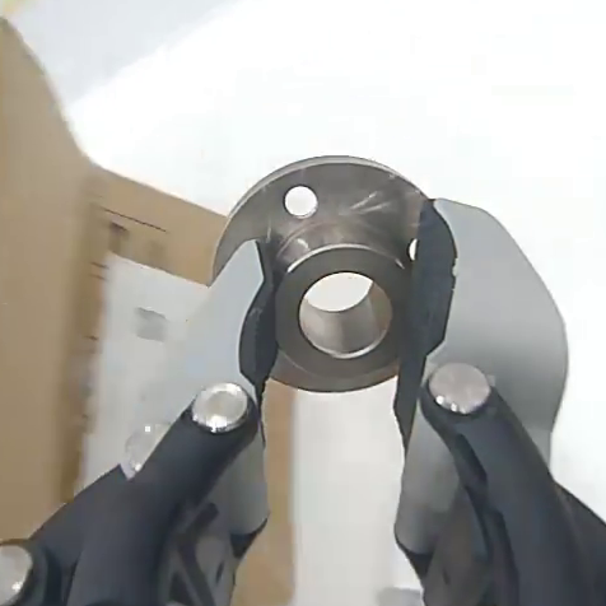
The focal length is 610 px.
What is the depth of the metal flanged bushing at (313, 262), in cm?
13.4
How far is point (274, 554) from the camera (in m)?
0.359
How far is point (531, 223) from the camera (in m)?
0.330
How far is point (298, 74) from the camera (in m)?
0.488
